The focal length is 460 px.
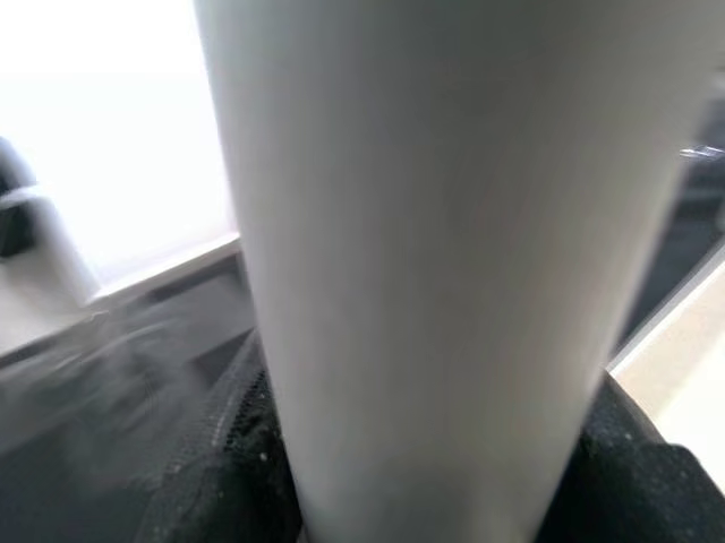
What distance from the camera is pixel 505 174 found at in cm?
4.4

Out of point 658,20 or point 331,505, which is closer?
point 658,20

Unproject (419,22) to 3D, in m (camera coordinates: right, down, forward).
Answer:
(0.005, -0.021, 0.039)

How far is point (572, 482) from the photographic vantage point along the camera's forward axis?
2.44 inches

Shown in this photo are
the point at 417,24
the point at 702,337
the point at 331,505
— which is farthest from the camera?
the point at 702,337

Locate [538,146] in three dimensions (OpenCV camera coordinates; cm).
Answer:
(1.6, -1.1, 4.3)

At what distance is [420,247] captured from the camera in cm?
4.8

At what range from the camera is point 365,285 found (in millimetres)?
51

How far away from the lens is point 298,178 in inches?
1.90

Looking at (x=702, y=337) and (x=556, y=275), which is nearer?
(x=556, y=275)

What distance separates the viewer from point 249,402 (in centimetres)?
6.4

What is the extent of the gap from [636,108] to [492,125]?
0.045 feet

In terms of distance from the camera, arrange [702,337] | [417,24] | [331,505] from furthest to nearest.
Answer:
[702,337] > [331,505] > [417,24]

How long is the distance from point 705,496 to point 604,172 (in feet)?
0.140

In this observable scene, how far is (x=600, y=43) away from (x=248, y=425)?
59 mm

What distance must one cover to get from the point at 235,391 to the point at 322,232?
3.0 centimetres

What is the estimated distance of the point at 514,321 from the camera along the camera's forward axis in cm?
5.1

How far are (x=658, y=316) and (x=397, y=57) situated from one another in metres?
0.277

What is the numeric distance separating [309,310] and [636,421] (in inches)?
1.85

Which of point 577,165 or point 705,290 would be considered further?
point 705,290

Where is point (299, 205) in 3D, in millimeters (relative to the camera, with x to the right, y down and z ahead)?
(-7, -7, 50)

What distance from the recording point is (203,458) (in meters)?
0.058

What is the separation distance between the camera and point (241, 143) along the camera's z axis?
5.1 cm
